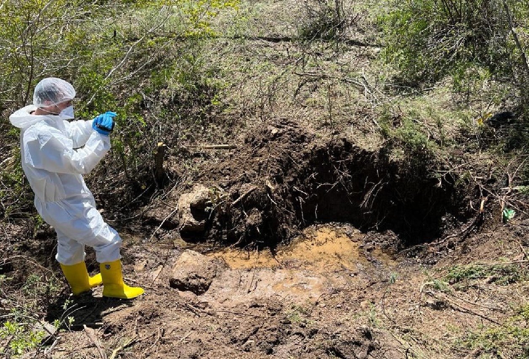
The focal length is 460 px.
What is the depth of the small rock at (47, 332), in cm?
306.1
